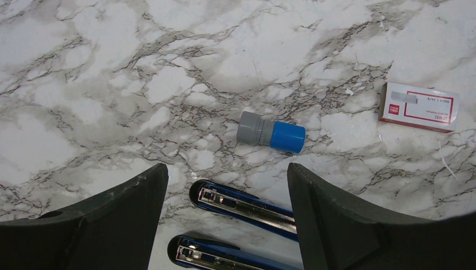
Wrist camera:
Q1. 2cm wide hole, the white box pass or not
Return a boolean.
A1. False

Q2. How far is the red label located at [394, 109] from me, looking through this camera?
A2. Around 24.2cm

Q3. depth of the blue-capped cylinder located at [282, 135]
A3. Around 23.4cm

